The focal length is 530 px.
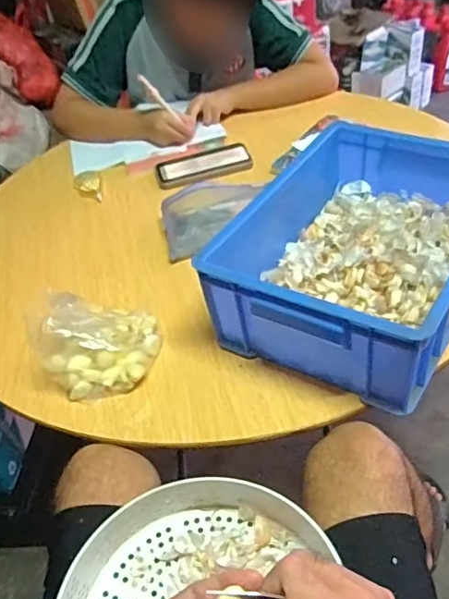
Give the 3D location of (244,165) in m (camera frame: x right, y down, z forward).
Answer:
(0.041, -0.225, 1.014)

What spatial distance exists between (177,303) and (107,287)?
0.122m

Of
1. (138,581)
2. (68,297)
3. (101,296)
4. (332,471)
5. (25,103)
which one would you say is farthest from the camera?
(25,103)

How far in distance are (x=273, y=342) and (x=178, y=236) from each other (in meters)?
0.298

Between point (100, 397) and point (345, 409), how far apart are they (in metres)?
0.294

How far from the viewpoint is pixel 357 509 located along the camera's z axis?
47.0 cm

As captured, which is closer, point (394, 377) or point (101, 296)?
point (394, 377)

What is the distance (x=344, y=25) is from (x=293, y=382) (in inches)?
89.60

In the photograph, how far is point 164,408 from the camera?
610 mm

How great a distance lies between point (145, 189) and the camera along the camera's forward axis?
3.328 ft

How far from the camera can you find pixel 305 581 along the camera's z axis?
281 millimetres

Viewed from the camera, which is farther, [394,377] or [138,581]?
[394,377]

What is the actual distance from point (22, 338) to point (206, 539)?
16.52 inches

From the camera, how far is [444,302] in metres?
0.484

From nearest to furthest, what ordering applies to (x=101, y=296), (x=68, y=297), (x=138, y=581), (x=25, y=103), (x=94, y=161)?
1. (x=138, y=581)
2. (x=68, y=297)
3. (x=101, y=296)
4. (x=94, y=161)
5. (x=25, y=103)

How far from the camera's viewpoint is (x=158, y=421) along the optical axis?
0.595 meters

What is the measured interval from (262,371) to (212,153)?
0.558 metres

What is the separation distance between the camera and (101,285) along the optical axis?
32.04 inches

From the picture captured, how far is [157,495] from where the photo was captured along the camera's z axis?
45.6cm

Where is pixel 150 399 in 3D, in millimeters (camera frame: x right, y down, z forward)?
(-86, 122, 624)

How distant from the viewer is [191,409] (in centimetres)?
60.0

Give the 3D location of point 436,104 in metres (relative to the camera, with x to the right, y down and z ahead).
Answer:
(0.992, -0.864, 2.613)
